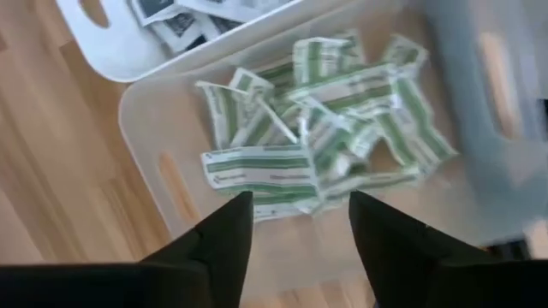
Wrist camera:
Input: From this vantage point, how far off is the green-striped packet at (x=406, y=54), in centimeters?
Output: 17.8 cm
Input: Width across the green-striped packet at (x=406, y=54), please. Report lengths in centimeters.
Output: 2.4 cm
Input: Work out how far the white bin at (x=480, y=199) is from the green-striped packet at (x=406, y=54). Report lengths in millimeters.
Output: 109 mm
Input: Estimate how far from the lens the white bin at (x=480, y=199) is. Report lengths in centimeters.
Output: 18.4 cm
